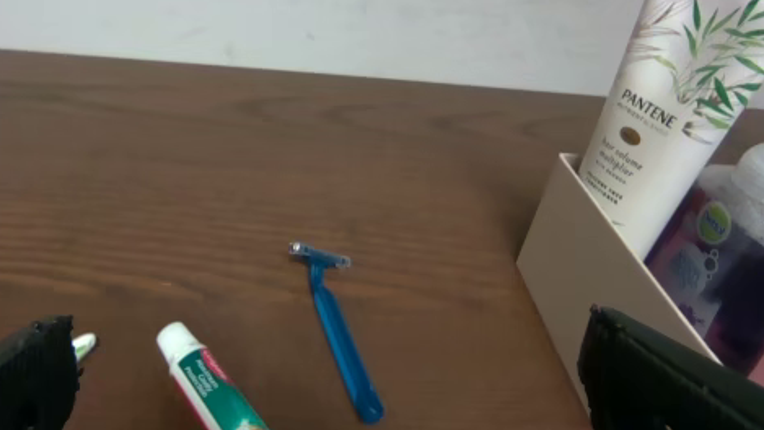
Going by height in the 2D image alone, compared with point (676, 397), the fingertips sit higher.
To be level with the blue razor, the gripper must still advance 21 centimetres.
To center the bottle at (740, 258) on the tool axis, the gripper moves 21 centimetres right and 9 centimetres down.
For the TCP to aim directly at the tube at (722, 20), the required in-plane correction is 18 centimetres right and 2 centimetres up.
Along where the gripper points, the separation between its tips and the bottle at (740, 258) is 14 centimetres.
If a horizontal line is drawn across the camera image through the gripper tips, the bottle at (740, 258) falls above it.
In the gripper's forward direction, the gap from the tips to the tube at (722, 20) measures 16 centimetres.
